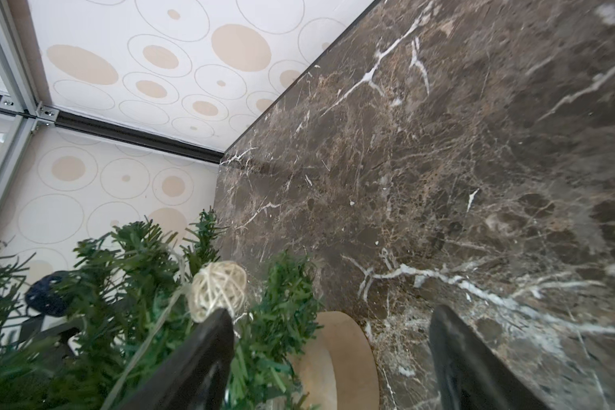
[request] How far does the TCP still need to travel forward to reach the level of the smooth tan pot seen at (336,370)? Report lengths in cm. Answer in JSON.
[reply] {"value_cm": 6.6}
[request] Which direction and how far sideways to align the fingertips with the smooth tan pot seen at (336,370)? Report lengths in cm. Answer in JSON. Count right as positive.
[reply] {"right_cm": 0.4}
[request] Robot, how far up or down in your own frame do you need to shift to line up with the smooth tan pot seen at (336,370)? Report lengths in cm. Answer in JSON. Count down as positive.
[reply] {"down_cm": 15.0}
